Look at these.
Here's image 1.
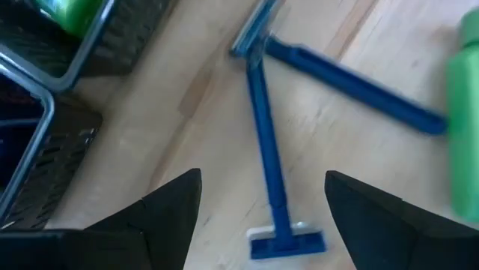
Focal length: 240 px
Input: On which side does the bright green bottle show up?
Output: right
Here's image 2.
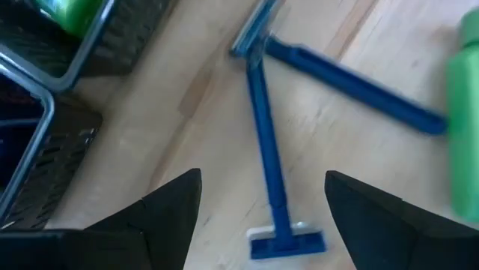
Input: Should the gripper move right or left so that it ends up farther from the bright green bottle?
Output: left
